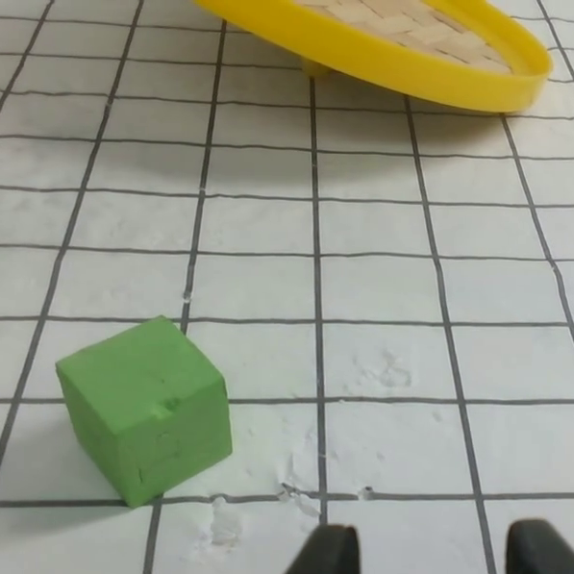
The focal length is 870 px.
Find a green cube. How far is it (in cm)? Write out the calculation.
Position in the image: (144, 392)
Endpoints: (114, 336), (185, 479)
Apparent size = sqrt((185 - 114)**2 + (479 - 336)**2) = 160 px
Real size ~ 4.6 cm
Depth = focal length * real size / apparent size = 870 * 4.6 / 160 = 25.0 cm
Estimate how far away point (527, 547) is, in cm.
10.5
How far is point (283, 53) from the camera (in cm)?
46.9
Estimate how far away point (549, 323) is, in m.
0.33
